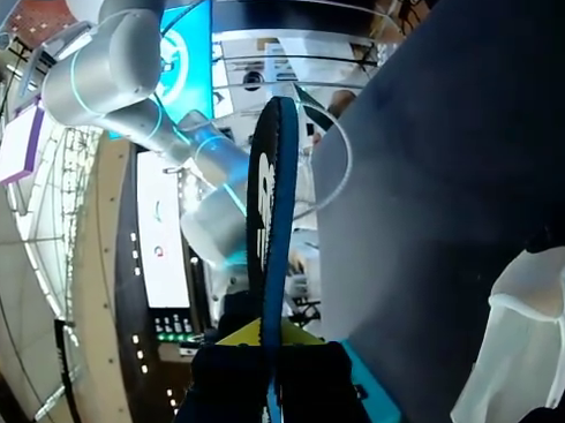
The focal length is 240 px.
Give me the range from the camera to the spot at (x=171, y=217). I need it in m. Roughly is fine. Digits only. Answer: 6.3
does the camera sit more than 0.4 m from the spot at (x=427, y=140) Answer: nope
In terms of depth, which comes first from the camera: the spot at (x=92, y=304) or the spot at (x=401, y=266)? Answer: spot at (x=401, y=266)
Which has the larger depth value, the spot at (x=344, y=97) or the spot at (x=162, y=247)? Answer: spot at (x=162, y=247)
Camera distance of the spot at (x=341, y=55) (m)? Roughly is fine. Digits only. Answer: 1.6
